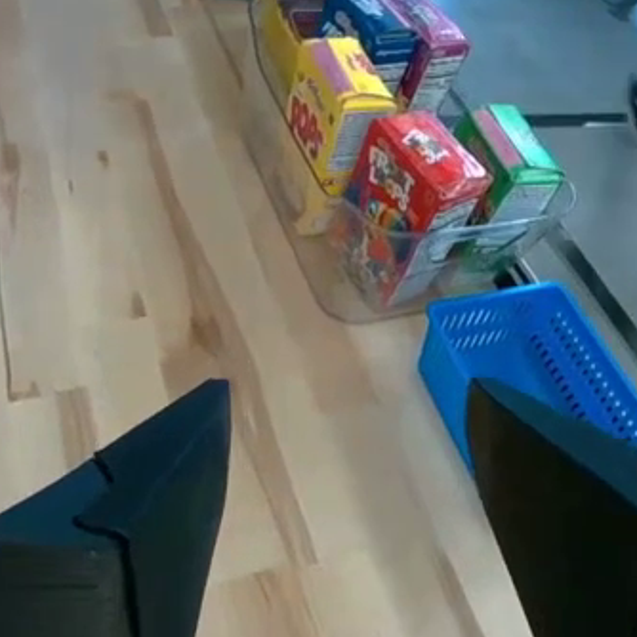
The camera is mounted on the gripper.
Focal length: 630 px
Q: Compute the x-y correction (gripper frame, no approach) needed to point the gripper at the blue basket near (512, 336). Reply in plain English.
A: In the end effector's frame, pointing the fingers straight at the blue basket near (512, 336) calls for a shift of 0.142m right and 0.127m down.
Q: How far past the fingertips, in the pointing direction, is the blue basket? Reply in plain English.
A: The fingertips would draw even with the blue basket after a forward move of 0.326m.
